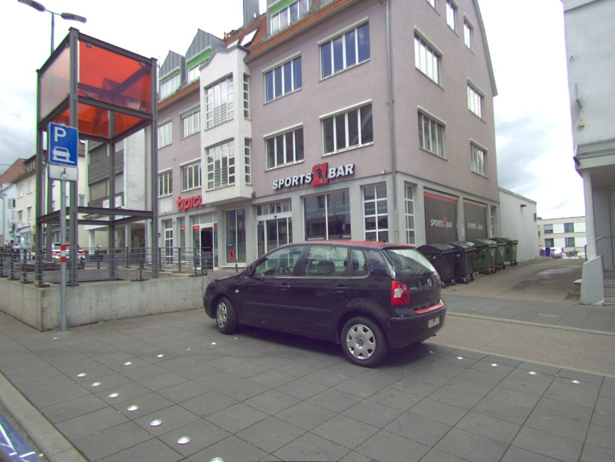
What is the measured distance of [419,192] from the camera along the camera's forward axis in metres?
14.2

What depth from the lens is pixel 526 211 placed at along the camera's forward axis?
27.1m

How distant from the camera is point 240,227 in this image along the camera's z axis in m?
20.3

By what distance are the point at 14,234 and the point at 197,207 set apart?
3797cm

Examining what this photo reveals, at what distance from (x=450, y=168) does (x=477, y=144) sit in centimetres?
425

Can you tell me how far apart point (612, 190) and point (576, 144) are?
4347mm

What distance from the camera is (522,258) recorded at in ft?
82.9

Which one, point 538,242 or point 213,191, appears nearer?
point 213,191

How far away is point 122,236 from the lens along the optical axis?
3283 centimetres

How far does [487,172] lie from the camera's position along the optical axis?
68.6 ft

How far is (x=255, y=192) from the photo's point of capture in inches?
695

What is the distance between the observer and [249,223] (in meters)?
18.0

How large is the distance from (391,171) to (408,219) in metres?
1.95

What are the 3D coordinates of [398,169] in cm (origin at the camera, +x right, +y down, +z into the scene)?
(308, -203, 1303)

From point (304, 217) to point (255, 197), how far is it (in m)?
2.93

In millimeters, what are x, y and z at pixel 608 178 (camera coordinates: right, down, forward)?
(8836, -1489, 11434)

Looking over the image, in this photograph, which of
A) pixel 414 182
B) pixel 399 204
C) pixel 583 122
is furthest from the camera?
pixel 414 182

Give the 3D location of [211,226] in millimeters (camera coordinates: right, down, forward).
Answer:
(-5090, -234, 20266)

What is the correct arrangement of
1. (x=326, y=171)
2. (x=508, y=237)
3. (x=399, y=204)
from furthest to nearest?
1. (x=508, y=237)
2. (x=326, y=171)
3. (x=399, y=204)

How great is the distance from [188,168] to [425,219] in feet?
45.0

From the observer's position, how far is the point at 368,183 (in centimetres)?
1379

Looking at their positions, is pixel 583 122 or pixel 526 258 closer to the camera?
pixel 583 122
